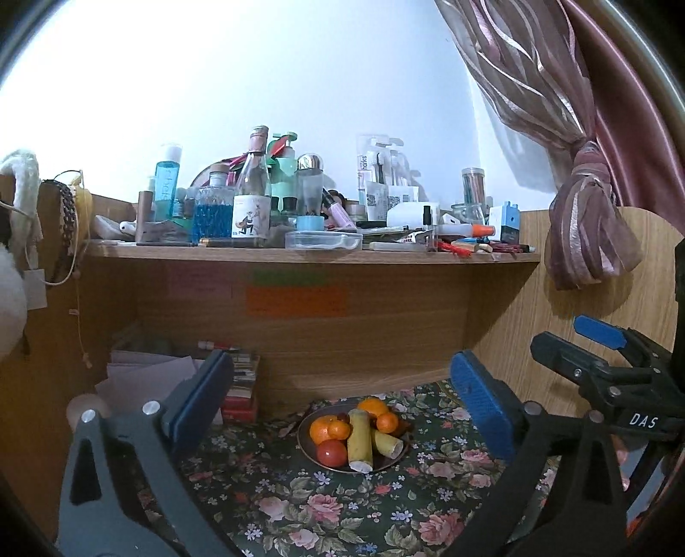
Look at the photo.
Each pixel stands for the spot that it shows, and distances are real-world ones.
(1) How far would I have to move to get from point (x=508, y=289) to point (x=448, y=427) in a straight line?
Solution: 12 in
(2) Depth estimate for point (x=271, y=131), please.
Solution: 19 in
(3) how far between point (x=312, y=430) and point (x=350, y=414)
Solution: 3 in
(4) How far away does point (x=350, y=414) sit from the point where this was shot?
Solution: 15 in
(5) how far away is point (x=259, y=339) from the camera in this shot
Solution: 20 in
(6) depth from camera for point (x=349, y=172)
Solution: 21 in
(7) How far away from the viewer does point (x=312, y=430) sit?
Solution: 15 in
